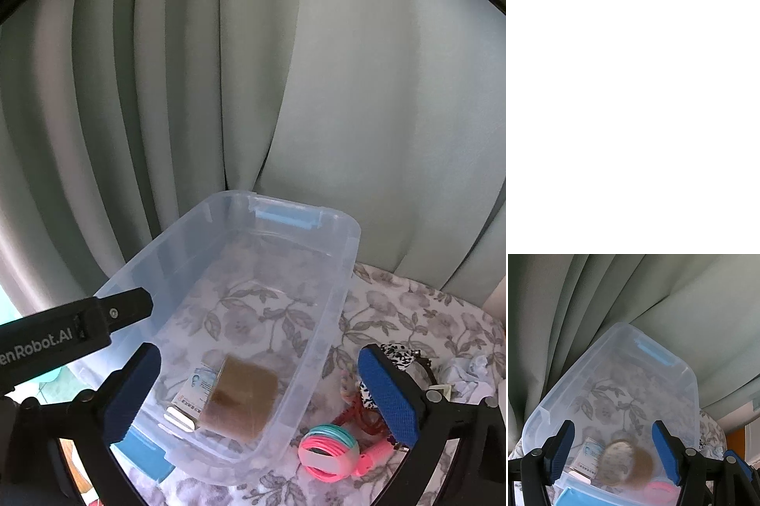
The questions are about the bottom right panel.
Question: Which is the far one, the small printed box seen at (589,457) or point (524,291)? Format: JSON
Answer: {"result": "small printed box seen at (589,457)"}

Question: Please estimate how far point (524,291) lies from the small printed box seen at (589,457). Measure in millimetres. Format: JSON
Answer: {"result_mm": 262}

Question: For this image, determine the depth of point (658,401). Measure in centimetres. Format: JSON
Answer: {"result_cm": 41.3}

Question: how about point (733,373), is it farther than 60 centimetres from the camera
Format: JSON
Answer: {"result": false}

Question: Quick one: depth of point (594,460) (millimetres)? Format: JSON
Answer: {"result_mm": 226}

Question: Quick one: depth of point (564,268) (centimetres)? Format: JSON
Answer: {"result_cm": 10.7}

